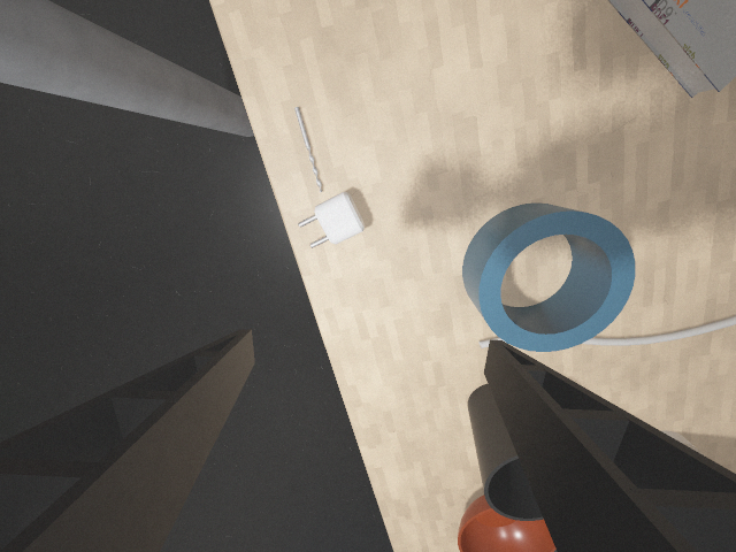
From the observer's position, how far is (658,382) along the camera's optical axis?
300 mm

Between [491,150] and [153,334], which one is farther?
[153,334]

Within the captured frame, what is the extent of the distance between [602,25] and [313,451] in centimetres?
139.9

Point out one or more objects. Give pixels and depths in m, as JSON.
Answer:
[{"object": "bowl", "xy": [500, 531], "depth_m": 0.367}, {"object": "plug", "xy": [336, 219], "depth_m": 0.237}, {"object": "cup", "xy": [495, 454], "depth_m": 0.235}]

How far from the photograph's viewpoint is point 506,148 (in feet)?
0.777

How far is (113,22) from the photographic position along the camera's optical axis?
2.587 feet

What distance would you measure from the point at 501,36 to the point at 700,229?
220mm

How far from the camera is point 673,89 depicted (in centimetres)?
22.0

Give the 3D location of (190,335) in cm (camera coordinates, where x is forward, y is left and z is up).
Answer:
(108.5, 61.7, -20.6)

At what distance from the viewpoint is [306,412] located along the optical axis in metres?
1.179

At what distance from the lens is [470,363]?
0.987 feet

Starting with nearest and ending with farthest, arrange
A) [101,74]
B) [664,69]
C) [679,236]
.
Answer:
[664,69] < [679,236] < [101,74]

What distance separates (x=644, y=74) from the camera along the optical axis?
0.218 metres

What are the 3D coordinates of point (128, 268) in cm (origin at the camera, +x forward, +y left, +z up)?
(101.0, 77.5, 2.4)

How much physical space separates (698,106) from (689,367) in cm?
22.8

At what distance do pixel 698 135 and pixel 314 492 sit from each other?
1.565 metres

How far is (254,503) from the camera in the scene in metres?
1.354

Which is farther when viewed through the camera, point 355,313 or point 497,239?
point 355,313
